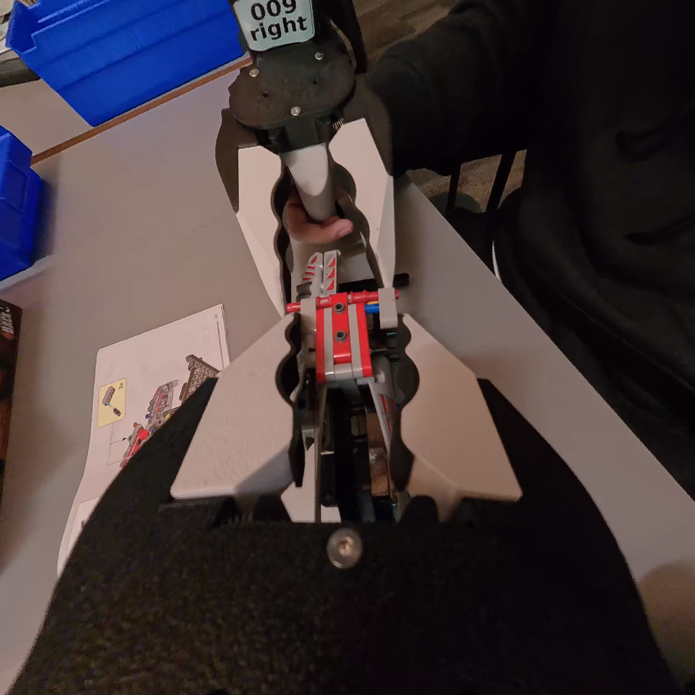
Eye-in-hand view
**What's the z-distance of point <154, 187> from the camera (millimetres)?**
365 mm

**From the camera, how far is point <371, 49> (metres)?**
1.747 m

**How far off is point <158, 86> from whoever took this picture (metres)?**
0.452 m

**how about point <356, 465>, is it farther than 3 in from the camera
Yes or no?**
yes

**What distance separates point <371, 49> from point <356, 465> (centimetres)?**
245.2 cm

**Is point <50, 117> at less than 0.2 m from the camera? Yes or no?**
no

